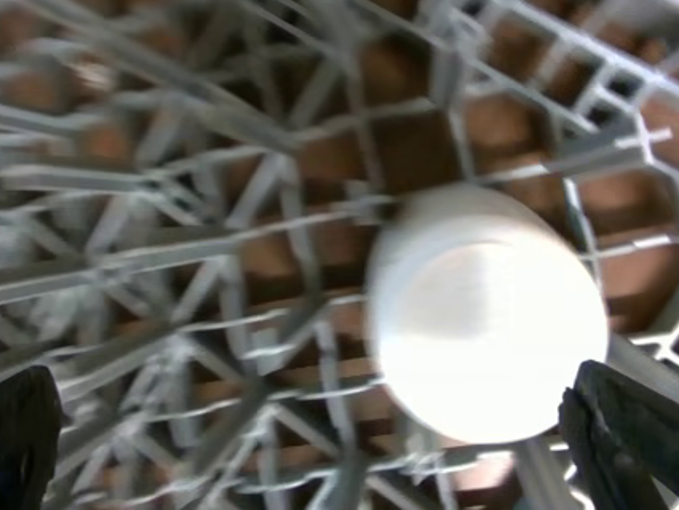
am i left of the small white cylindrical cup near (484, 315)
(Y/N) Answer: Y
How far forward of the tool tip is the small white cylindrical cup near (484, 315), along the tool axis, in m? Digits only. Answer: 0.043
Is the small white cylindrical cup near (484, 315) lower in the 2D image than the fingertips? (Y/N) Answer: N
